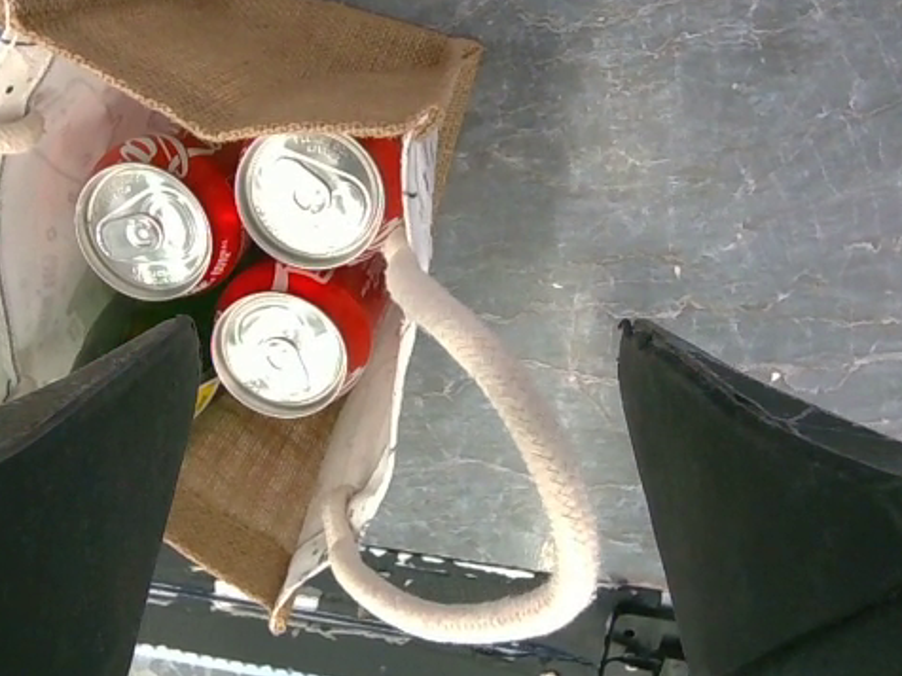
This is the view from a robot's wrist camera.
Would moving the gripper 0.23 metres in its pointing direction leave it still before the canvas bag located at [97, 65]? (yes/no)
no

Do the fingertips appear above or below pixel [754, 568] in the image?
above

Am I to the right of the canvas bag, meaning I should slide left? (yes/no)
yes

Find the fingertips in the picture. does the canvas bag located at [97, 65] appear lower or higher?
higher

